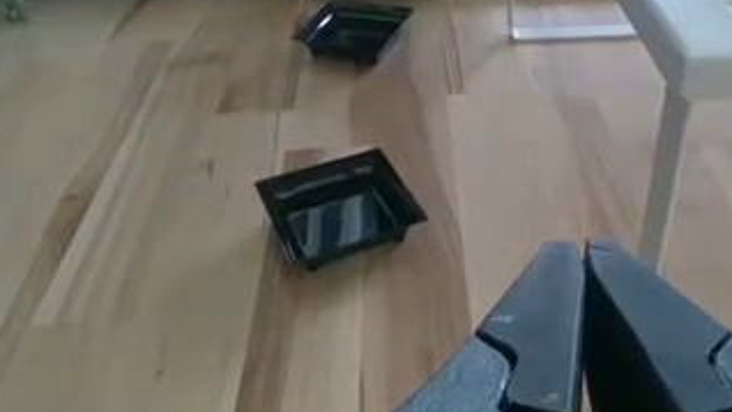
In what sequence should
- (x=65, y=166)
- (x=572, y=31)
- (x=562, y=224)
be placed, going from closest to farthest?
(x=562, y=224) → (x=65, y=166) → (x=572, y=31)

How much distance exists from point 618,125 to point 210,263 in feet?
0.733

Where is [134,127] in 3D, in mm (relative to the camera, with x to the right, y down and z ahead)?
(-124, -44, 440)

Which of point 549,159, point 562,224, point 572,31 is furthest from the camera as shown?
point 572,31

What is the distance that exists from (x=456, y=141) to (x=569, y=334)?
33.4 cm

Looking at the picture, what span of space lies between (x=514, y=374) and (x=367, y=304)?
25.4 cm

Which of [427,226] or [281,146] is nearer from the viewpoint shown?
[427,226]

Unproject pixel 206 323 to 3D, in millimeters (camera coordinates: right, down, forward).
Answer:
(-61, 46, 322)

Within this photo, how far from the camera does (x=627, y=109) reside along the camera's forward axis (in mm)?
411

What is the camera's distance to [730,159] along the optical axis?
0.365m

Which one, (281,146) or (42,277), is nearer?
(42,277)

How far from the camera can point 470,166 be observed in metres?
0.385

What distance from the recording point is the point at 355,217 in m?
0.356

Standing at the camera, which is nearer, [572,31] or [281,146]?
[281,146]

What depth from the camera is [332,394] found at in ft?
0.940

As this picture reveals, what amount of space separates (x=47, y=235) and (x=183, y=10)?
0.787 feet

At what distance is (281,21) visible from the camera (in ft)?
1.756

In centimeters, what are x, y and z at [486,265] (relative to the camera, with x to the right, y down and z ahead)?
(5.4, 2.6, 32.7)

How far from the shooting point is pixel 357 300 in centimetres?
32.1

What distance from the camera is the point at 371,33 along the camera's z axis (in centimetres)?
48.8

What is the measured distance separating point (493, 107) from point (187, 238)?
17.9 centimetres

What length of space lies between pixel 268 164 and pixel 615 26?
0.857 feet

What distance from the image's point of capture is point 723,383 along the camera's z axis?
6.1cm
